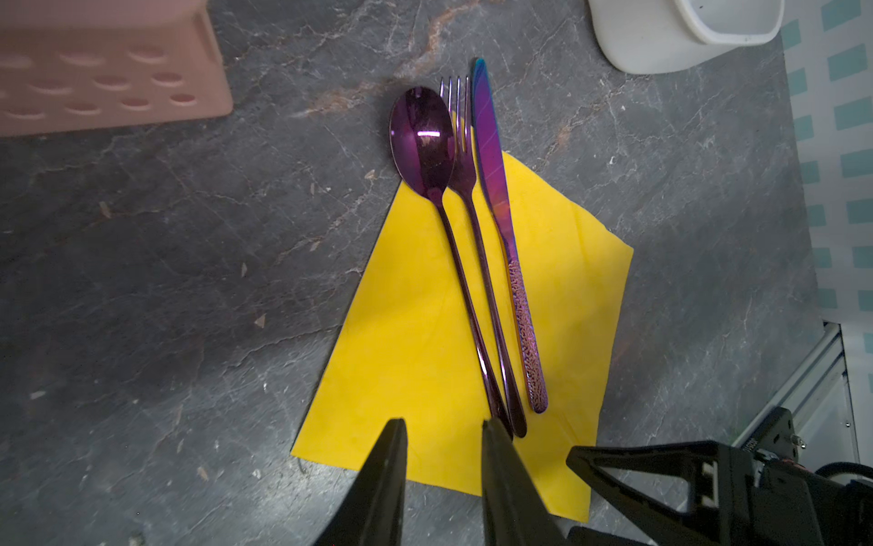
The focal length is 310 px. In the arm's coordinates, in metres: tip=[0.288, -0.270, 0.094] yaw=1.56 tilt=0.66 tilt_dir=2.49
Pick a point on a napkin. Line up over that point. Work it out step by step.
Napkin: at (404, 365)
Where the gripper would land: (376, 369)
Gap right in the picture ~ 0.016 m
Gap up in the picture ~ 0.000 m
Picture right, in the arm's axes = (cos(yaw), sin(yaw)) = (cos(1.56), sin(1.56)) = (0.011, 1.000)
Picture up, in the arm's axes = (-sin(yaw), cos(yaw)) = (-1.000, 0.011)
Move = gap right * picture right + gap up * picture up = 0.016 * (0.011, 1.000) + 0.000 * (-1.000, 0.011) = (0.000, 0.016) m
New position = tip + move = (0.288, -0.270) + (0.000, 0.016) = (0.288, -0.254) m
Distance to move = sqrt(0.000**2 + 0.016**2) = 0.016 m
Lined up already (within 0.02 m)? 0.016 < 0.02, so yes
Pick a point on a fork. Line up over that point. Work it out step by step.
Fork: at (462, 183)
Where the gripper would land: (376, 369)
Gap right in the picture ~ 0.052 m
Gap up in the picture ~ 0.103 m
Picture right, in the arm's axes = (cos(yaw), sin(yaw)) = (cos(1.56), sin(1.56)) = (0.011, 1.000)
Picture up, in the arm's axes = (-sin(yaw), cos(yaw)) = (-1.000, 0.011)
Move = gap right * picture right + gap up * picture up = 0.052 * (0.011, 1.000) + 0.103 * (-1.000, 0.011) = (-0.102, 0.053) m
New position = tip + move = (0.288, -0.270) + (-0.102, 0.053) = (0.186, -0.217) m
Distance to move = sqrt((-0.102)**2 + 0.053**2) = 0.115 m
Lined up already (within 0.02 m)? 0.115 >= 0.02, so no
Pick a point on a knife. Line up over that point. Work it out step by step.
Knife: at (489, 150)
Where the gripper would land: (376, 369)
Gap right in the picture ~ 0.071 m
Gap up in the picture ~ 0.124 m
Picture right, in the arm's axes = (cos(yaw), sin(yaw)) = (cos(1.56), sin(1.56)) = (0.011, 1.000)
Picture up, in the arm's axes = (-sin(yaw), cos(yaw)) = (-1.000, 0.011)
Move = gap right * picture right + gap up * picture up = 0.071 * (0.011, 1.000) + 0.124 * (-1.000, 0.011) = (-0.123, 0.072) m
New position = tip + move = (0.288, -0.270) + (-0.123, 0.072) = (0.165, -0.198) m
Distance to move = sqrt((-0.123)**2 + 0.072**2) = 0.143 m
Lined up already (within 0.02 m)? 0.143 >= 0.02, so no
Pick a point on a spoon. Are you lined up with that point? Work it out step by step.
Spoon: at (423, 135)
Where the gripper would land: (376, 369)
Gap right in the picture ~ 0.019 m
Gap up in the picture ~ 0.117 m
Picture right, in the arm's axes = (cos(yaw), sin(yaw)) = (cos(1.56), sin(1.56)) = (0.011, 1.000)
Picture up, in the arm's axes = (-sin(yaw), cos(yaw)) = (-1.000, 0.011)
Move = gap right * picture right + gap up * picture up = 0.019 * (0.011, 1.000) + 0.117 * (-1.000, 0.011) = (-0.117, 0.020) m
New position = tip + move = (0.288, -0.270) + (-0.117, 0.020) = (0.171, -0.250) m
Distance to move = sqrt((-0.117)**2 + 0.020**2) = 0.119 m
Lined up (within 0.02 m)? 0.119 >= 0.02, so no
